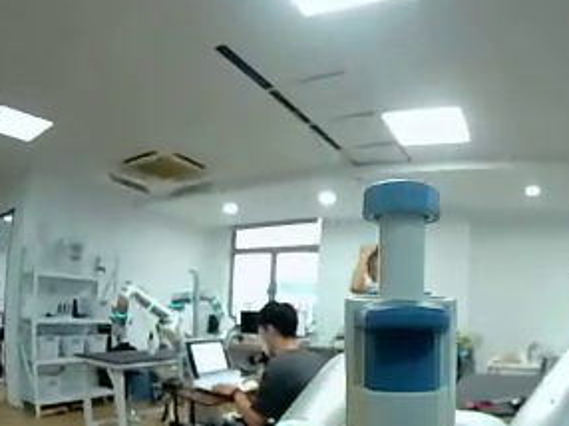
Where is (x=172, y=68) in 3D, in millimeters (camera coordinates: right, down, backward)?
(-775, -960, -2621)

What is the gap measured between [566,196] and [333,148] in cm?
263.7

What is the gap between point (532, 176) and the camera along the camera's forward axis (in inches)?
141.53

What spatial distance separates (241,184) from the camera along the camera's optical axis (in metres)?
4.79

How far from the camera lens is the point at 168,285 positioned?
5.90 meters

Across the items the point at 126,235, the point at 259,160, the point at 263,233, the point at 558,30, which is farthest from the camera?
the point at 263,233

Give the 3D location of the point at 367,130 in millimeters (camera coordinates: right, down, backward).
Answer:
(655, -697, -3440)

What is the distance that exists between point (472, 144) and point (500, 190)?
104.9 cm

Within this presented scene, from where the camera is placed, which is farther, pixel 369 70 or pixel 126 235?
pixel 126 235

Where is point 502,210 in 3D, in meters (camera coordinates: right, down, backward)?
(2.717, -0.112, -4.849)

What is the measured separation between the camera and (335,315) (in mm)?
5580

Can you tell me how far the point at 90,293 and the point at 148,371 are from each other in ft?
3.88

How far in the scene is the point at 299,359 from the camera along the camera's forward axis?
1785mm

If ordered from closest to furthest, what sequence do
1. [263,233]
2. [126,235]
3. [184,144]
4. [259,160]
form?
[184,144], [259,160], [126,235], [263,233]

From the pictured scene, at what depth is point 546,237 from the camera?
14.932 feet

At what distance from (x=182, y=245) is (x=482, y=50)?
5.10 meters

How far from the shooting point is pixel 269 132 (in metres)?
3.60

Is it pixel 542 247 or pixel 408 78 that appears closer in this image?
pixel 408 78

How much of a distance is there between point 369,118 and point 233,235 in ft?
12.68

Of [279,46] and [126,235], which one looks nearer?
[279,46]

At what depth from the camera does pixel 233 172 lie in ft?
15.19

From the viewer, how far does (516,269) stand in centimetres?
461.1

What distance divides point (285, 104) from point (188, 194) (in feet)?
7.92
